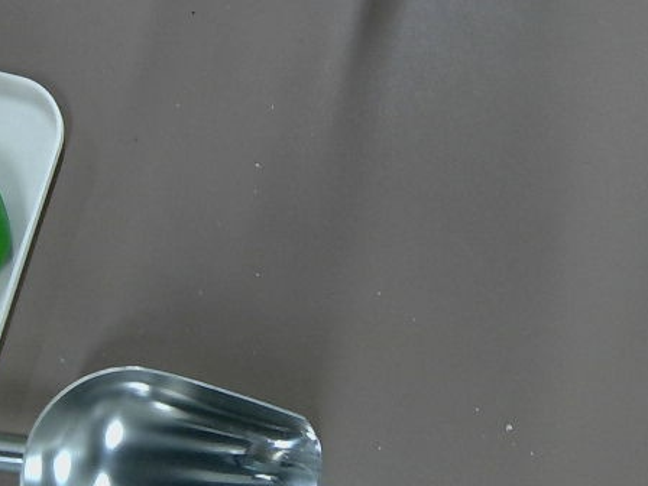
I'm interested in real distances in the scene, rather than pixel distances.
distance from the spot at (496, 158) to the spot at (350, 235) - 9.7cm.
Euclidean the spot at (243, 304)–the spot at (371, 472) - 11.5cm.
depth at the spot at (641, 339) - 37.6cm.
true distance the spot at (641, 339) to the spot at (331, 62) - 23.7cm.
